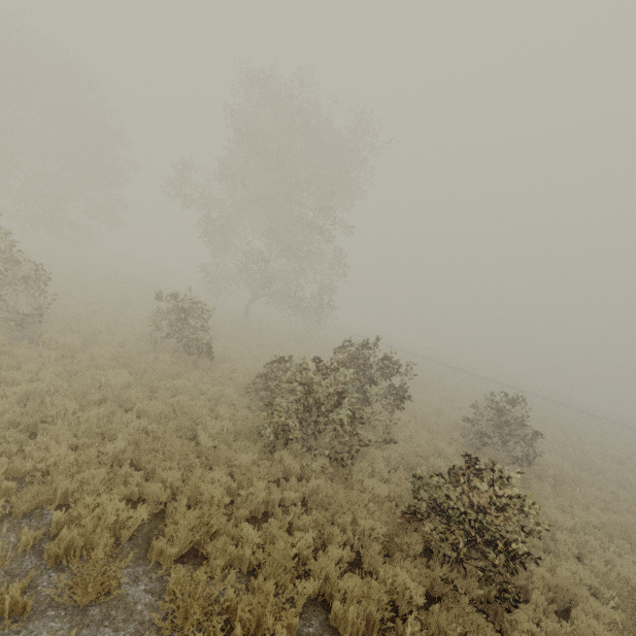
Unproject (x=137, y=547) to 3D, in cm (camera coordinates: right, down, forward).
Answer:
(-283, 360, 523)

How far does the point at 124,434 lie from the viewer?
7.79 meters

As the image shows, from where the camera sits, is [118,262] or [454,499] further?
[118,262]

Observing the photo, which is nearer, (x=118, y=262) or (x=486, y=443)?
(x=486, y=443)

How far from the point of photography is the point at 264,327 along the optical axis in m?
28.1

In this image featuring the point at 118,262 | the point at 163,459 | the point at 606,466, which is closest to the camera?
the point at 163,459

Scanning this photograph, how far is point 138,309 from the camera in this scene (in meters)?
20.3

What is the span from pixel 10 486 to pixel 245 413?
568cm

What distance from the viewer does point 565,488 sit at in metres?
12.0

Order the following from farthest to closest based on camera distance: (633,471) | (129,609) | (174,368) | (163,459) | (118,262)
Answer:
(118,262) → (633,471) → (174,368) → (163,459) → (129,609)

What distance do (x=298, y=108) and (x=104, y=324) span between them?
17.5 metres

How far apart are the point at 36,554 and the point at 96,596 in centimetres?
120

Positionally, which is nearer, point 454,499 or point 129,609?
point 129,609

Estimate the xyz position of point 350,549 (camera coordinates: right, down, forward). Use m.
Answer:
(0.67, 4.69, 6.72)

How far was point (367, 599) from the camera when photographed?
5.26 meters

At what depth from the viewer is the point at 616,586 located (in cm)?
766

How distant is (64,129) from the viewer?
28.1 metres

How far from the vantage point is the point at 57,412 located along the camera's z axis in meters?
7.92

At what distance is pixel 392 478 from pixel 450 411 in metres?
10.4

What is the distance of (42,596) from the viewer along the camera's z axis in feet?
13.6

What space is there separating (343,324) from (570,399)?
3405 cm

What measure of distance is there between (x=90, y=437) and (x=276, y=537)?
4665 millimetres
